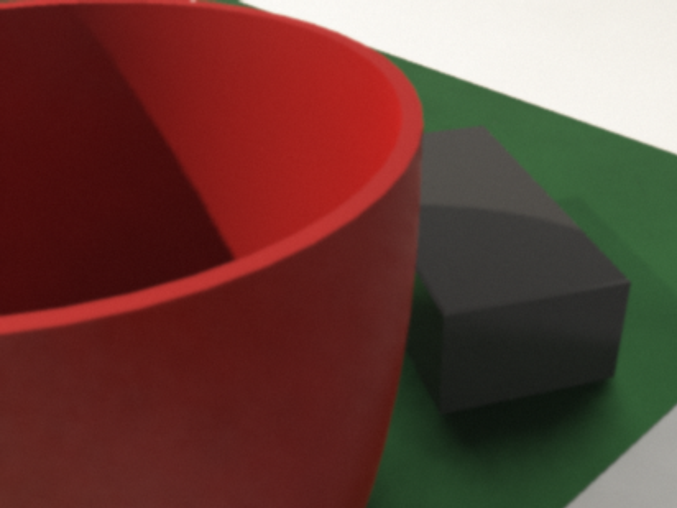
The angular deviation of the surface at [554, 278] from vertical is 90°.
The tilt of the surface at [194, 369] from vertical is 1°.
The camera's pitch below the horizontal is 31°.
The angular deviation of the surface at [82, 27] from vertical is 1°.
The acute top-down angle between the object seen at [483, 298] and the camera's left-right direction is 75°.
